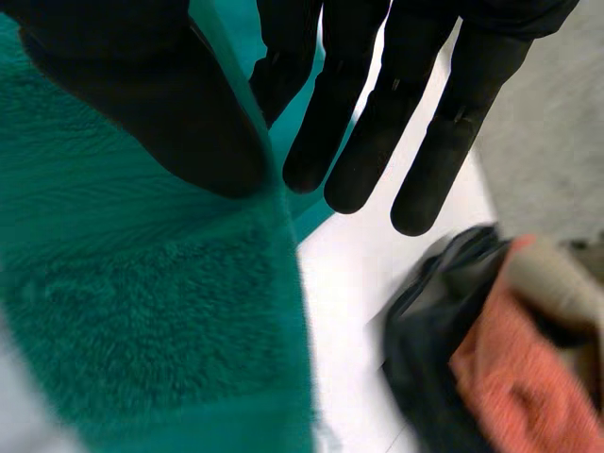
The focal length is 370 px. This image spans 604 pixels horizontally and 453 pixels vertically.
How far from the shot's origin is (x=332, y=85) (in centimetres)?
12.8

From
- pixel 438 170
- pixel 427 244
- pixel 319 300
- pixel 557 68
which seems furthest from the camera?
pixel 557 68

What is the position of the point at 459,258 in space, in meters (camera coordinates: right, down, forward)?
(0.144, 0.031, 0.333)

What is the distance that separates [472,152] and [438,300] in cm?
40.5

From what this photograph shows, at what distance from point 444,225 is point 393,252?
5.50 inches

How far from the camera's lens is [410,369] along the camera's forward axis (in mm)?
272

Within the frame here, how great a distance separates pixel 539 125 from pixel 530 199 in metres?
0.114

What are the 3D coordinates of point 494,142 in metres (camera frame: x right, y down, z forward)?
(0.316, -0.131, 0.596)

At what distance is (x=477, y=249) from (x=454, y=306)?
95mm

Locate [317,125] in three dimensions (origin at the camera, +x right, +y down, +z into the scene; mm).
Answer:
(7, -34, 131)

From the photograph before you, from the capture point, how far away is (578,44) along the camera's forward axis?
0.503m

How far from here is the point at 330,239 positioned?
0.930 ft

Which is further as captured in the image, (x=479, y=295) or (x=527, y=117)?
(x=527, y=117)

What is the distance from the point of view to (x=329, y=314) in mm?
265

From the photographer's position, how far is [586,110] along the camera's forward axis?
0.514 m

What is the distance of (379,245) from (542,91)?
415 mm

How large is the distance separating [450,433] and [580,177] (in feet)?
1.529

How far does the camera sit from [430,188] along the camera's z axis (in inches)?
4.72

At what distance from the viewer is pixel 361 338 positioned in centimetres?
28.4

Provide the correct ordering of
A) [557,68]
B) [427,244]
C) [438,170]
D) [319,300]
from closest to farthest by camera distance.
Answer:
[438,170], [319,300], [427,244], [557,68]

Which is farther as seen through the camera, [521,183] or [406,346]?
[521,183]

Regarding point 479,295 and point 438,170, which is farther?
point 479,295

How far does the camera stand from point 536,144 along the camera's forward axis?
560 millimetres
